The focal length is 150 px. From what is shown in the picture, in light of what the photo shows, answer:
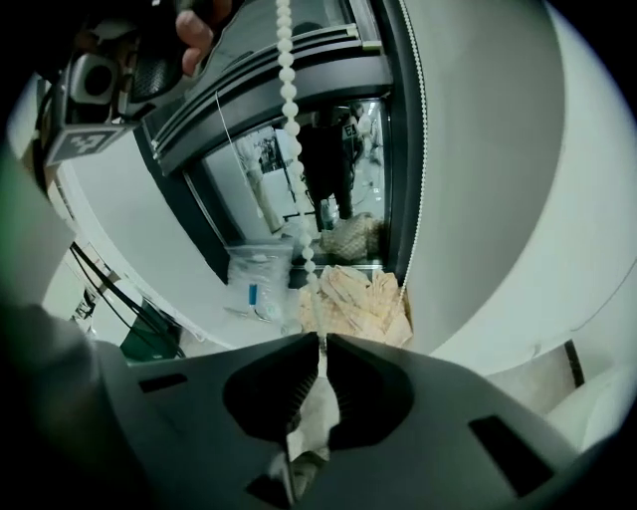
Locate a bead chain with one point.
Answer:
(293,128)

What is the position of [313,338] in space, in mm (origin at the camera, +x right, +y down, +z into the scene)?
(-5, 58, 97)

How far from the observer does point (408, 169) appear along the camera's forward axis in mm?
225

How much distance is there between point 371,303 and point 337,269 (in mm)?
184

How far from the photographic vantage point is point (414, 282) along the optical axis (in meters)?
0.325

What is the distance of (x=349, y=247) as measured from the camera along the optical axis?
2.085 feet

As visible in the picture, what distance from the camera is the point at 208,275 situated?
526 mm

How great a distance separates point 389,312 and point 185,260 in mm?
689

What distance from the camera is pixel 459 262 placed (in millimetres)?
148

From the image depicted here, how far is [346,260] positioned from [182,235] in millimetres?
663

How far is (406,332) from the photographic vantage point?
33.0 centimetres

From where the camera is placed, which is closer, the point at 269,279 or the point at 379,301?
the point at 379,301

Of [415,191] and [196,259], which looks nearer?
[415,191]

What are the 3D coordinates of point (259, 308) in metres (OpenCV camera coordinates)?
(-0.223, 0.196, 0.513)

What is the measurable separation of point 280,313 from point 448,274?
482 millimetres

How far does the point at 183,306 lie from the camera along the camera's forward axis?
1.314 ft

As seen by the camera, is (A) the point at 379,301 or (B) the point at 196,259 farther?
(B) the point at 196,259

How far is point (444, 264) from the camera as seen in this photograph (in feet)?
0.613
